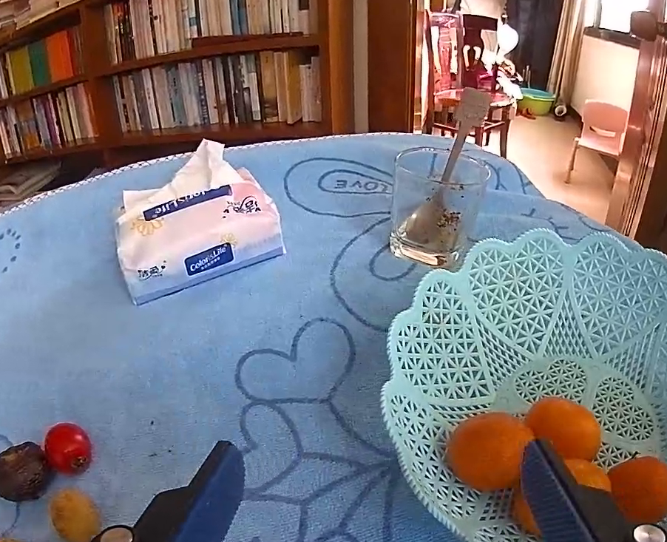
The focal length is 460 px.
Check the photo: how much farther is the spot at (619, 172) than the spot at (197, 8) (feet)? Digits only.
Answer:
0.8
Does the spot at (288, 154) lie farther from the camera than the spot at (29, 86)? True or false?
Answer:
false
I want to know how far the spot at (222, 55) is from the camera. (Unit: feet) Digits only.
Answer:
3.9
From the camera, how far is the spot at (38, 126) (feet)? Digits only.
Answer:
4.9
What's the distance to the spot at (361, 148) from the camera position (feet)? Digits only.
Answer:
1.6
